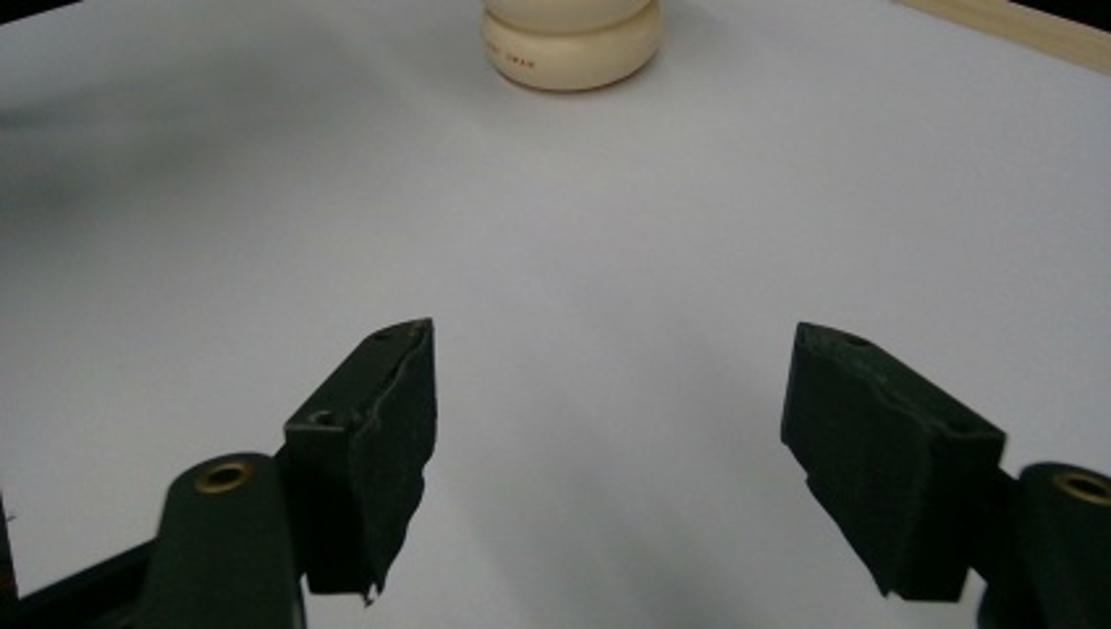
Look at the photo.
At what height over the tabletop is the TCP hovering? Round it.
3 in
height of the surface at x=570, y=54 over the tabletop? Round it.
1 in
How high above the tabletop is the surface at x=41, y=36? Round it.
0 in
